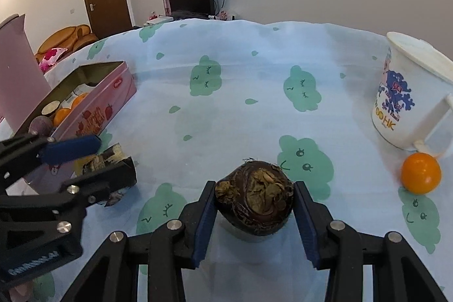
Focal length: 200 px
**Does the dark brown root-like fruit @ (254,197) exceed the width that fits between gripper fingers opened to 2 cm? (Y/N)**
Y

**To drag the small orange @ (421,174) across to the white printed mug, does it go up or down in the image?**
Up

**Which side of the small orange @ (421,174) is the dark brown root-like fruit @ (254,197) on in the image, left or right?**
Left

